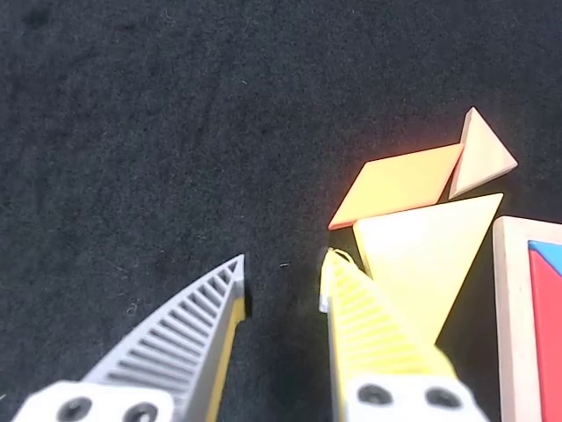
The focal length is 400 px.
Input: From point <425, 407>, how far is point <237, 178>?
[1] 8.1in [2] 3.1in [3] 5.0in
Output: 3
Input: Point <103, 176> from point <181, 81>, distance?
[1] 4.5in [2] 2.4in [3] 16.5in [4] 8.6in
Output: 2
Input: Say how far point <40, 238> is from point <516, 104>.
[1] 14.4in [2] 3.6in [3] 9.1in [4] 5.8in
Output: 3
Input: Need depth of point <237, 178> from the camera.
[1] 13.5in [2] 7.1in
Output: 2
